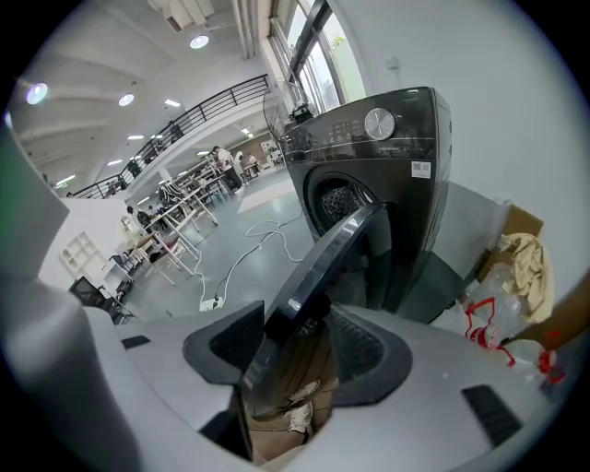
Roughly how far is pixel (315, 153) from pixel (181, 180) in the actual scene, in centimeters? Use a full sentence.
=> Pixel (315, 153) and pixel (181, 180) are 722.4 centimetres apart.
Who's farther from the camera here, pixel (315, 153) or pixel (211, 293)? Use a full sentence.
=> Of pixel (315, 153) and pixel (211, 293), the camera is farther from pixel (211, 293).
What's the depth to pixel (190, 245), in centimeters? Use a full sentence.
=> The distance from the camera to pixel (190, 245) is 176.3 centimetres.
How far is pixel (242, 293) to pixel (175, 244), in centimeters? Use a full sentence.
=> The distance separating pixel (242, 293) and pixel (175, 244) is roughly 115.6 centimetres.
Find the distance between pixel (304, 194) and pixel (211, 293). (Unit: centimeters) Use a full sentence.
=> From pixel (304, 194) to pixel (211, 293) it is 119.3 centimetres.
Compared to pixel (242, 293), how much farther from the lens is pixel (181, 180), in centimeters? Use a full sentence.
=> Subtracting the depth of pixel (242, 293) from that of pixel (181, 180) gives 389.9 centimetres.
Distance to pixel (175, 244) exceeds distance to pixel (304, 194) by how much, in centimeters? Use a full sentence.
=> Along the optical axis, pixel (175, 244) is offset behind pixel (304, 194) by 70.7 centimetres.
